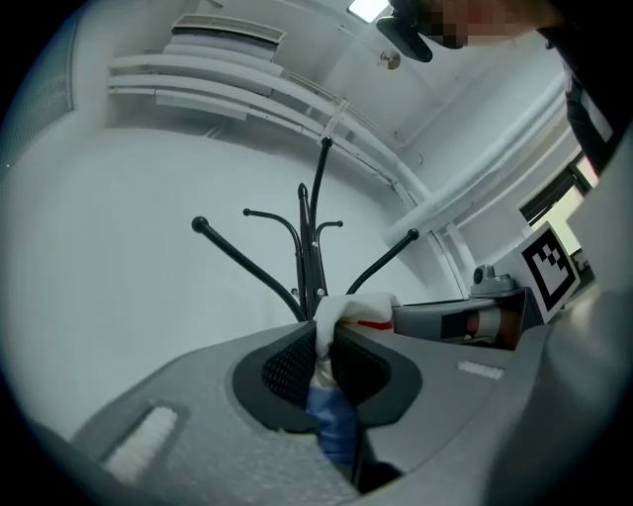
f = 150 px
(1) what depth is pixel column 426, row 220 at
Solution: 1090 millimetres
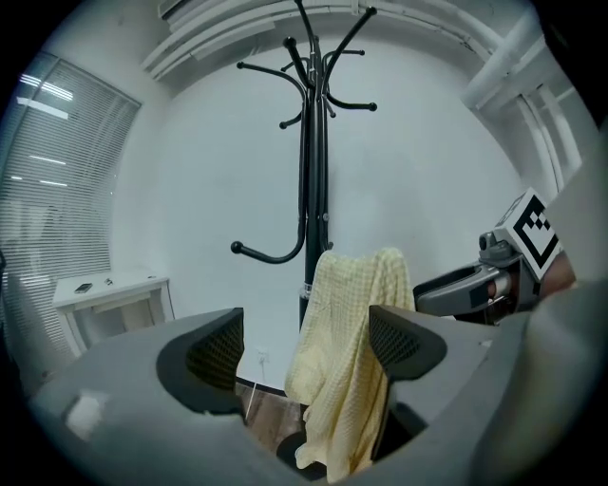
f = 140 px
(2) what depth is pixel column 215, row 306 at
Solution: 710 millimetres
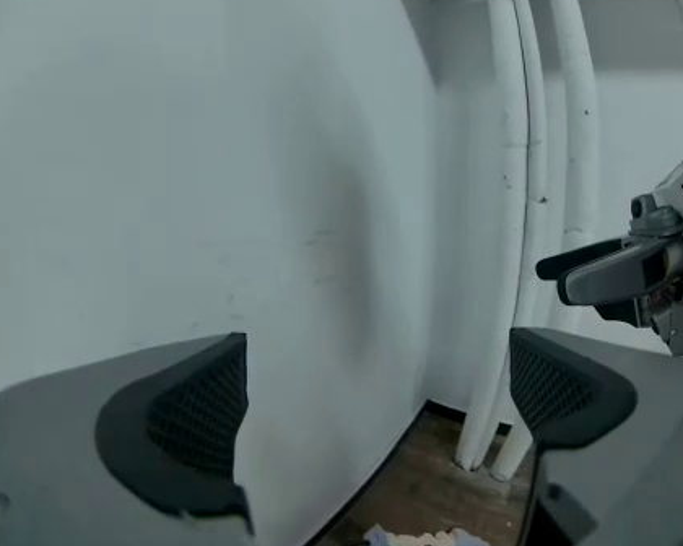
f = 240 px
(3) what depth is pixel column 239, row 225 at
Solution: 331 millimetres
